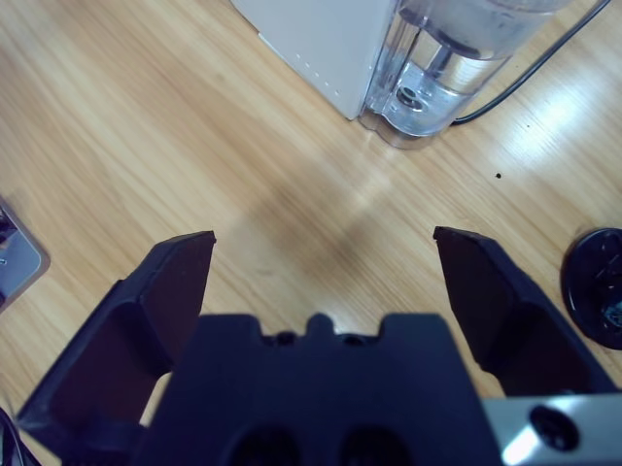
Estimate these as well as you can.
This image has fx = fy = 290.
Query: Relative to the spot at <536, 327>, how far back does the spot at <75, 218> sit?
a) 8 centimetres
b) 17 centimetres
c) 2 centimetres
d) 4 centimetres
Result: b
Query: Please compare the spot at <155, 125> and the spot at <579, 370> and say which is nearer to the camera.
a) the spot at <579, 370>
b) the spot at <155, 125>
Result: a
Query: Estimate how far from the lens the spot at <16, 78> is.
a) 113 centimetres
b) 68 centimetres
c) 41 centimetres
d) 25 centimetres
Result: d
